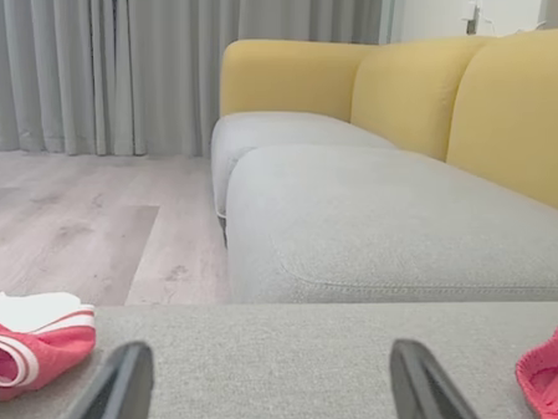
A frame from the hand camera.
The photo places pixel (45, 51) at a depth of 3.68 m.
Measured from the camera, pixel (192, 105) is 3.83 m away.
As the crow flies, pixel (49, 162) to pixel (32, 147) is 0.41 m.
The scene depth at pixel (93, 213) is 2.34 m.
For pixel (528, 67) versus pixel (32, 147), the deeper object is pixel (32, 147).
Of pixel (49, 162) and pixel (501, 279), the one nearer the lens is pixel (501, 279).
